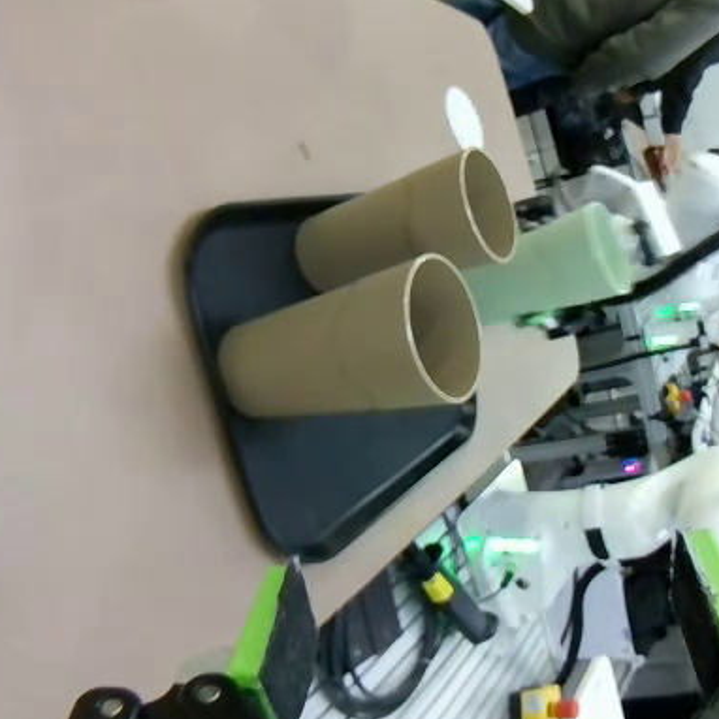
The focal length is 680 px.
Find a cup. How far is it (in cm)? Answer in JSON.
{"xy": [390, 341], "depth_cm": 33.0}
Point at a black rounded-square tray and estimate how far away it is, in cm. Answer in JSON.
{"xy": [319, 475], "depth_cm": 46.4}
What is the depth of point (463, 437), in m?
0.634
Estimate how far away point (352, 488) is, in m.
0.493
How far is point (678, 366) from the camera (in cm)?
247.5
